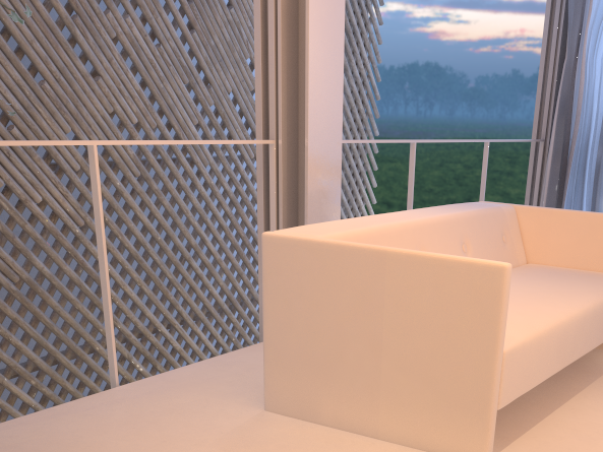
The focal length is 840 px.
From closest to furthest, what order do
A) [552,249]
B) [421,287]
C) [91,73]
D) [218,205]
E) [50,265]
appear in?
1. [421,287]
2. [552,249]
3. [50,265]
4. [91,73]
5. [218,205]

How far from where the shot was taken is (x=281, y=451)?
57.5 inches

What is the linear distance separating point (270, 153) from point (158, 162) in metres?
2.21

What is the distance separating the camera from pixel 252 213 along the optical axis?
4.93m

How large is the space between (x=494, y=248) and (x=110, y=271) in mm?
2204

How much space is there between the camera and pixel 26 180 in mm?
3525

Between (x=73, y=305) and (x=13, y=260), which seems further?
(x=73, y=305)

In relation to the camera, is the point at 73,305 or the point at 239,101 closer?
the point at 73,305

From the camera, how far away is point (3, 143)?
1616 millimetres

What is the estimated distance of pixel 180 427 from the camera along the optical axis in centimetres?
158

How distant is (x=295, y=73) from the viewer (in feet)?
7.40

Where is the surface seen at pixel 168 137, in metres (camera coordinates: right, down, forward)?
(-0.60, -0.37, 4.26)

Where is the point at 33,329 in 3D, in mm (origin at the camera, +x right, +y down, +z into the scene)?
(-1080, 422, 3527)

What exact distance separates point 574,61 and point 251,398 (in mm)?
2429

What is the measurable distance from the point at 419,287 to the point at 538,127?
2498 mm

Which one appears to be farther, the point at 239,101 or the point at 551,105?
the point at 239,101

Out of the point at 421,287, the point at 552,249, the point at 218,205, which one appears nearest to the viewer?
the point at 421,287

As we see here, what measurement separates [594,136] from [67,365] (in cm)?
241

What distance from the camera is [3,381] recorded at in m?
3.39

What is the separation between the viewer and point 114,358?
72.0 inches

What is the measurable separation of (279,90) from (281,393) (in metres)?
0.84

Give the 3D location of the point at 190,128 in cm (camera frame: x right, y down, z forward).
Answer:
(-52, -42, 441)

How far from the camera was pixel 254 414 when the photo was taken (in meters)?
1.66
